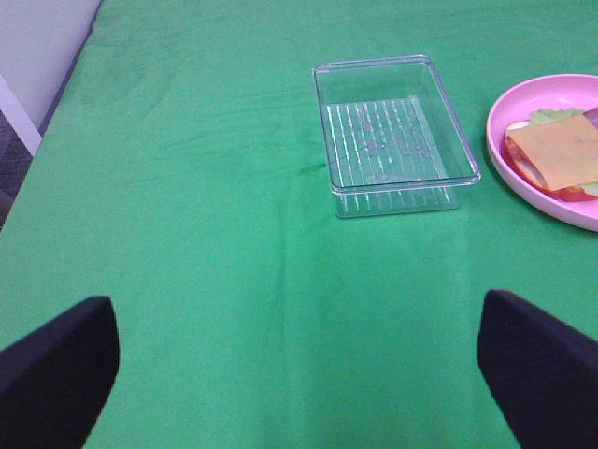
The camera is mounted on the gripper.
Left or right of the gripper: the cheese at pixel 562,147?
right
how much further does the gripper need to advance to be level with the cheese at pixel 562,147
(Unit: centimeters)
33.3
